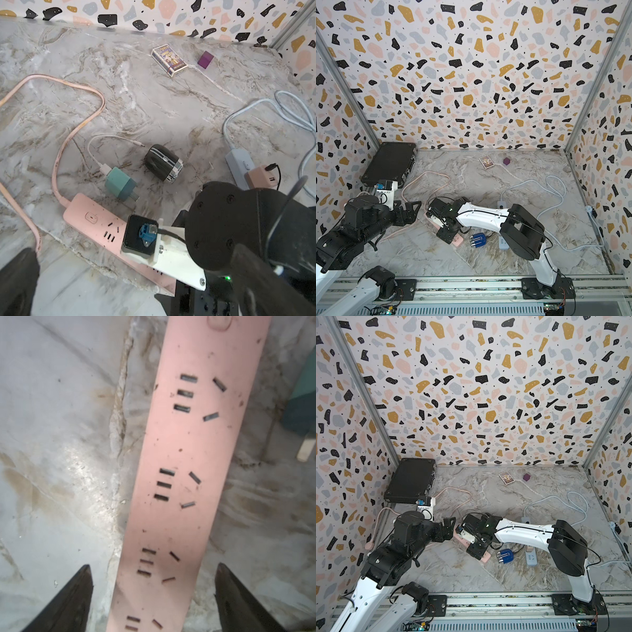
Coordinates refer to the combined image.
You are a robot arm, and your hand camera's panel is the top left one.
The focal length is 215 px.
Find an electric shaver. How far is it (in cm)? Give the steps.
Location: (163, 163)
Endpoints: (147, 151), (178, 174)
Apparent size = √((178 - 147)² + (174 - 151)²) = 39 px
Physical size ≈ 6.8 cm
Distance = focal length × physical size / apparent size = 215 × 6.8 / 39 = 37.5 cm
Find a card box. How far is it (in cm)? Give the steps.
Location: (168, 59)
Endpoints: (157, 47), (179, 72)
Apparent size = √((179 - 157)² + (72 - 47)²) = 33 px
Physical size ≈ 8.9 cm
Distance = focal length × physical size / apparent size = 215 × 8.9 / 33 = 58.0 cm
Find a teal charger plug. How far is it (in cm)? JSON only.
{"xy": [118, 186], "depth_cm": 33.8}
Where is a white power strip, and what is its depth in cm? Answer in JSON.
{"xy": [238, 161], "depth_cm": 44.8}
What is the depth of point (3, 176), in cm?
33.6
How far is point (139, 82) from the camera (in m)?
0.518
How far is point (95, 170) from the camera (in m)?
0.383
